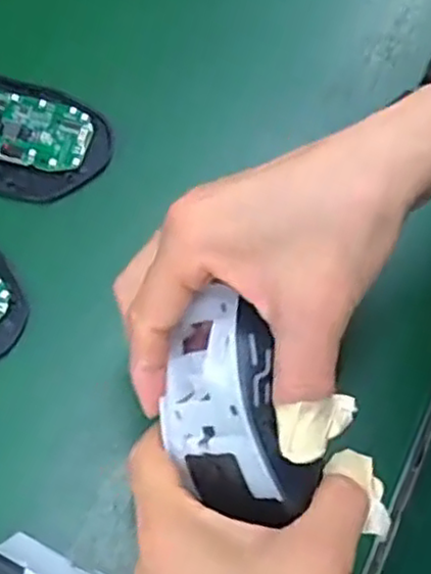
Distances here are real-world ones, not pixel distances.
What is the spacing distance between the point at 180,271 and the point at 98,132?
7.54 inches

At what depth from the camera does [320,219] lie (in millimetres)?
233

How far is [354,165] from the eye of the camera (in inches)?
9.35

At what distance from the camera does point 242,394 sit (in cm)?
25.1

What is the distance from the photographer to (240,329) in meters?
0.260

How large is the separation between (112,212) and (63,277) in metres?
0.049

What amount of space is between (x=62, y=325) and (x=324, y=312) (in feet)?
0.600

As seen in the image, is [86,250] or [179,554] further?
[86,250]

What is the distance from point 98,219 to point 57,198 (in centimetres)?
2.6

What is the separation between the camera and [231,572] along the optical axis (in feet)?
0.744

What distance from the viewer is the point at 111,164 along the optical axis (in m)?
0.412

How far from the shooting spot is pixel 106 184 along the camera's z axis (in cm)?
40.5

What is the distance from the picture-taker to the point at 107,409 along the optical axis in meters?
0.358

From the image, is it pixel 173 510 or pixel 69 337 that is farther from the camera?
pixel 69 337

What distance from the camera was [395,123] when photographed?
0.805 ft

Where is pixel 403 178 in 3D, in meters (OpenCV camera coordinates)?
(0.061, -0.036, 0.237)

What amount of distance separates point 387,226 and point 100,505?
19.8 cm

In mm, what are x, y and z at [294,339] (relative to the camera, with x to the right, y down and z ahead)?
(27, 18, 241)

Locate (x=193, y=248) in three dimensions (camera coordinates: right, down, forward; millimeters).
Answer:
(-8, -13, 245)

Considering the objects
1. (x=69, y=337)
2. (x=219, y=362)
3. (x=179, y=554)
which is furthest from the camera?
(x=69, y=337)

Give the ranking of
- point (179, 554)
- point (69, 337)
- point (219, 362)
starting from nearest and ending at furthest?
point (179, 554) → point (219, 362) → point (69, 337)

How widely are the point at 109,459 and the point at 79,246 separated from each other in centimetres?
11.8

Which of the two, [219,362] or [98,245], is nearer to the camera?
[219,362]
